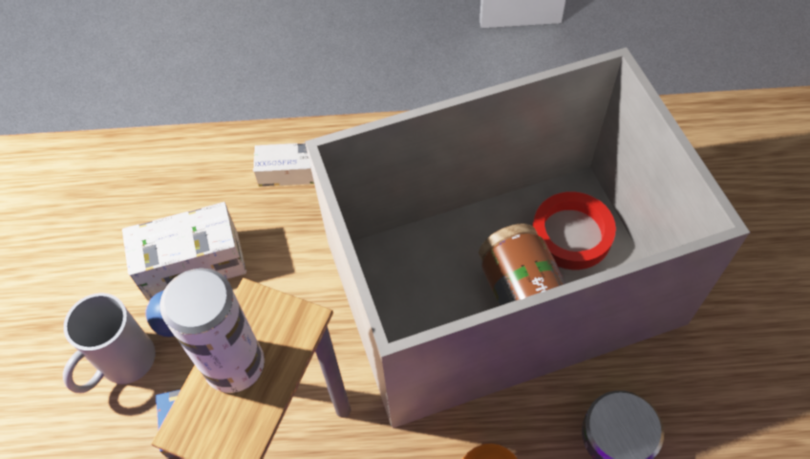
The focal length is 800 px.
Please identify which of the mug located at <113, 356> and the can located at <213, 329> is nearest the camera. can
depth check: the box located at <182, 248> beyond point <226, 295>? yes
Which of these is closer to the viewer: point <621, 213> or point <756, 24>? point <621, 213>
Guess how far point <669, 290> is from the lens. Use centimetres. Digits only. 84.3
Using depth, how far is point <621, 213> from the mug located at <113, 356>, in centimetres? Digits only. 64.3
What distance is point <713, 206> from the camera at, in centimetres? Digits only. 81.3
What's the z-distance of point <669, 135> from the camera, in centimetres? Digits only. 85.6
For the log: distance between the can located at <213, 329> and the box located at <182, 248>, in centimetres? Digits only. 41.3
